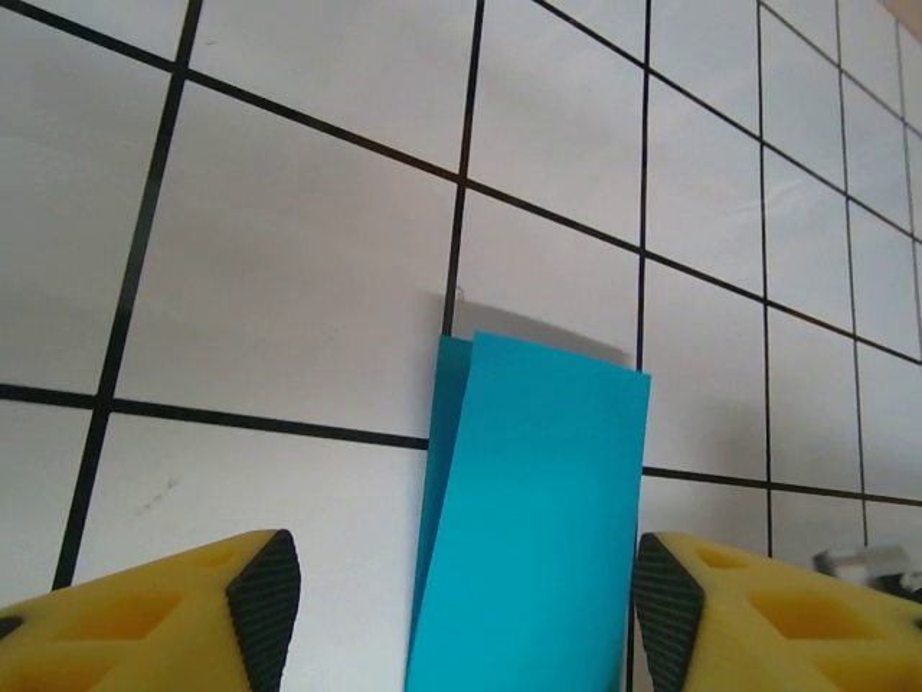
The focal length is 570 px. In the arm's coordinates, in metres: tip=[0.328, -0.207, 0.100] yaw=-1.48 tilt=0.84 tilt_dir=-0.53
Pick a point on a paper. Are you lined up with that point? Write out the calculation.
Paper: pixel (533, 505)
Going straight down, the gripper lands at: (297, 511)
Gap right in the image ~ 0.087 m
Gap up in the image ~ -0.001 m
Image right, in the arm's axes = (cos(yaw), sin(yaw)) = (cos(-1.48), sin(-1.48)) = (0.091, -0.996)
Image up, in the arm's axes = (-sin(yaw), cos(yaw)) = (0.996, 0.091)
Move = gap right * image right + gap up * image up = 0.087 * (0.091, -0.996) + (-0.001) * (0.996, 0.091) = (0.007, -0.087) m
Target = tip + move = (0.328, -0.207) + (0.007, -0.087) = (0.335, -0.294) m
Distance to move = sqrt(0.007**2 + (-0.087)**2) = 0.087 m
Lined up (within 0.02 m)? 0.087 >= 0.02, so no
